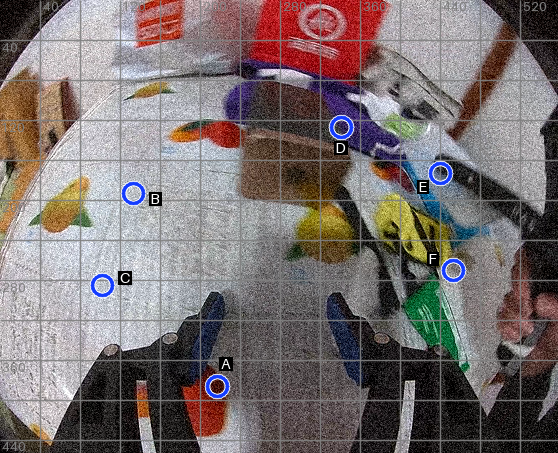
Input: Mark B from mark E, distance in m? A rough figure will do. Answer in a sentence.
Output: The distance is about 0.27 meters.
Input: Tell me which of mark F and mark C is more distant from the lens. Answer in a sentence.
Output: It would be mark F.
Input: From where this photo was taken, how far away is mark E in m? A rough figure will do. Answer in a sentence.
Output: It's roughly 0.14 meters from the lens.
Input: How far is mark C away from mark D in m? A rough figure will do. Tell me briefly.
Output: About 0.29 meters.
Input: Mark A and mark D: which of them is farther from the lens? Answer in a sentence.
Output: Mark D is the more distant one.
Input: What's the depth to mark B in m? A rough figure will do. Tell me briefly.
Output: Around 0.15 meters.
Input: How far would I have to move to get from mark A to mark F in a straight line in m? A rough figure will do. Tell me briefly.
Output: 0.29 meters or so.
